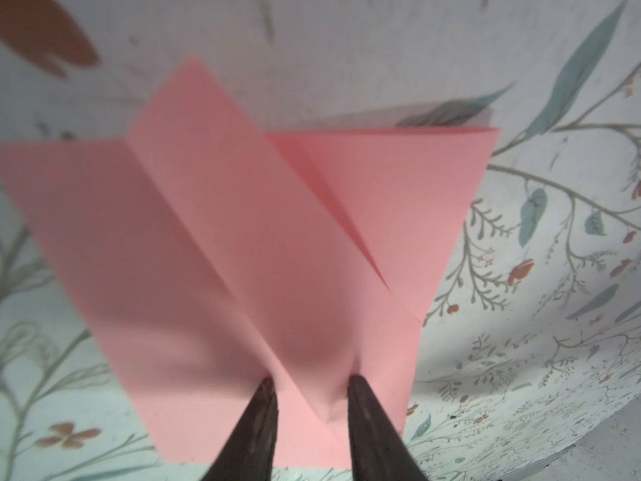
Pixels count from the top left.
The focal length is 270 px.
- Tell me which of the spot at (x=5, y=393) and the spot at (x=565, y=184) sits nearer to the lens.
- I'd say the spot at (x=5, y=393).
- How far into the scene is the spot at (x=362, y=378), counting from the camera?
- About 8.9 cm from the camera.
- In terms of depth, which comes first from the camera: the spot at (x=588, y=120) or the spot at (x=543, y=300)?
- The spot at (x=588, y=120), it seems.
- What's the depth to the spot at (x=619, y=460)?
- Depth: 49.6 cm.
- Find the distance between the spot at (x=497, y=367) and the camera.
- The spot at (x=497, y=367) sits about 16.1 cm away.
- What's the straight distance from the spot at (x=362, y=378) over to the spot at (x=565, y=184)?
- I get 8.8 cm.
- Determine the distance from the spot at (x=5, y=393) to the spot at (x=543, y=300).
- Approximately 19.5 cm.
